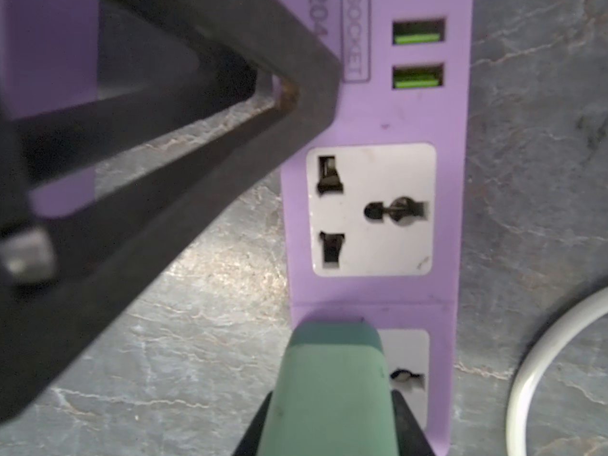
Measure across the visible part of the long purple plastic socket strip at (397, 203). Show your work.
Actual size ~ 4.8 cm
Endpoints: (282, 203), (464, 203)
Size in the image = 464 - 282 = 182 px
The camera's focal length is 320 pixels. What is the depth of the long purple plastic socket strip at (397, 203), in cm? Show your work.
Depth = focal length * actual size / size in the image = 320 * 4.8 / 182 = 8.4 cm
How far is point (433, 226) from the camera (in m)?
0.088
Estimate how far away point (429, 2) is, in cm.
7.6
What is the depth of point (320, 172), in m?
0.087
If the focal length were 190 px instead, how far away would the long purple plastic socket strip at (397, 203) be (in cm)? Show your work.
Depth = focal length * actual size / size in the image = 190 * 4.8 / 182 = 5.0 cm
